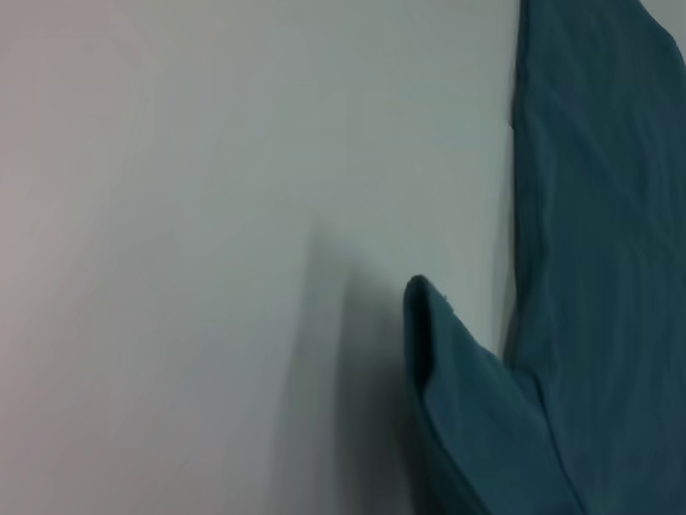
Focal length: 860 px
Q1. does the camera sit more than 30 centimetres from point (607, 12)
Return a boolean.
A1. True

Q2. Who's farther from the camera here, point (619, 457) or point (460, 372)?
A2. Point (619, 457).

Q3. Camera distance of point (534, 64)?
A3. 41.0 centimetres.

Q4. How much farther from the viewer is point (355, 410) than point (101, 249)?
A4. 4.1 centimetres.

Q5. Range to point (548, 44)?
A5. 43.5 centimetres.

